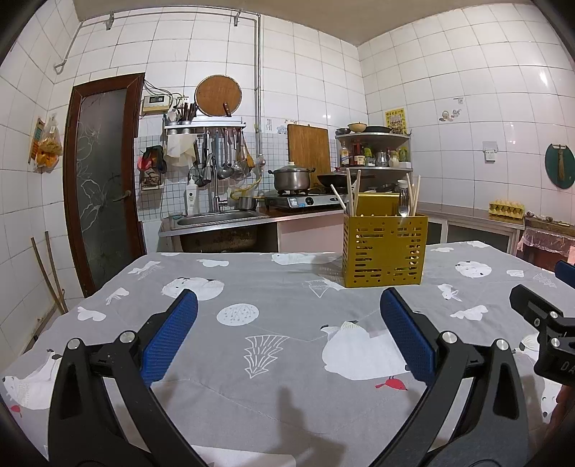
> Give me the depth of the spot at pixel (360, 269). Answer in metres. A rough figure will do.
0.4 m
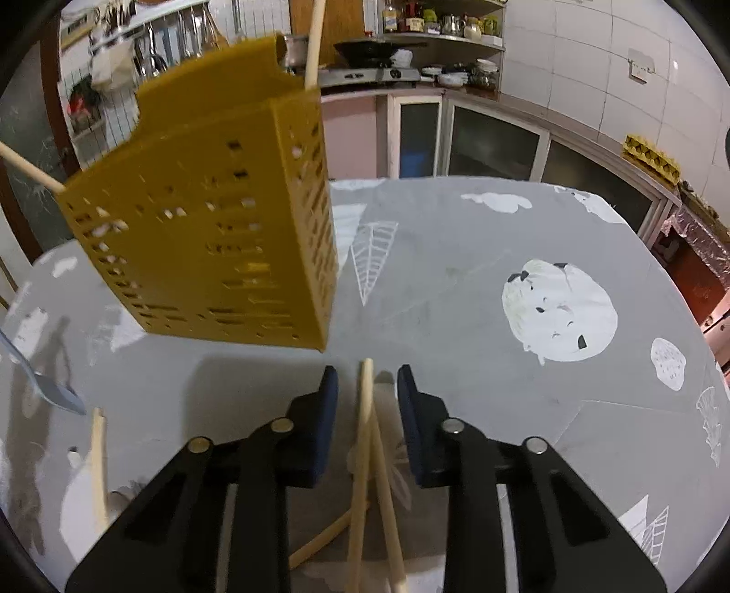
> Give me the depth of the spot at pixel (349, 232). Answer in metres. A rough figure will do.
0.2 m
